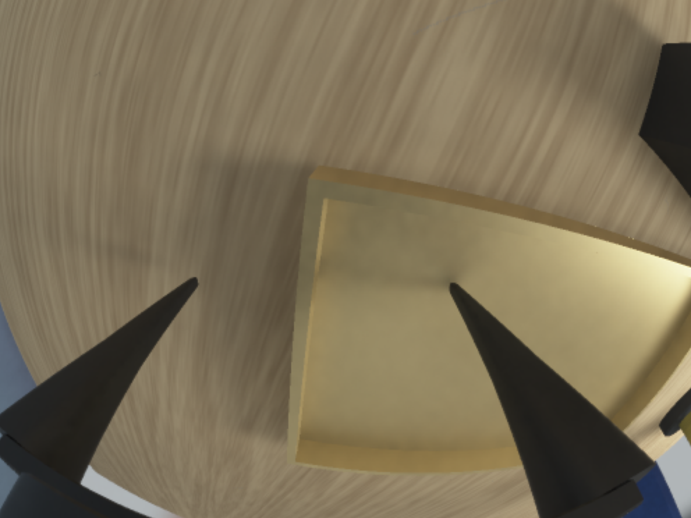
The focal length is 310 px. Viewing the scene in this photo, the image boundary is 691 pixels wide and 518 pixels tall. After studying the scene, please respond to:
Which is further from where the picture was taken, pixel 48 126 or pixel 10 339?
pixel 10 339

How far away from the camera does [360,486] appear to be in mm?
214

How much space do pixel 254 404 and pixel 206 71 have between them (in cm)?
16.8

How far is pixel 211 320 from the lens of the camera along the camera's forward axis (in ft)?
0.439

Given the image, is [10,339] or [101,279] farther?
[10,339]

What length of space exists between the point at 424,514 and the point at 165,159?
15.68 inches

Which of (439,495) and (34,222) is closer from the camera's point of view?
(34,222)

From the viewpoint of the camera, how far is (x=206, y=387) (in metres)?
0.160

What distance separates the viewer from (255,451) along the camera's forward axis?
7.64 inches

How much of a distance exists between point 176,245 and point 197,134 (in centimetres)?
4.8

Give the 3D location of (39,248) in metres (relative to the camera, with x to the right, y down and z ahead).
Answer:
(-0.192, -0.003, 0.126)

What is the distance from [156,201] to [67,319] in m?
0.142

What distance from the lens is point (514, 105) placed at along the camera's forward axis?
3.30 inches

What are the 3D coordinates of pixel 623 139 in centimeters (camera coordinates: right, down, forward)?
(11.3, -4.6, 8.2)

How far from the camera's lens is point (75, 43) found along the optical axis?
0.243ft

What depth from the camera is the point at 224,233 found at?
11.2 centimetres

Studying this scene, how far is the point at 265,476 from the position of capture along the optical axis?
0.219 meters
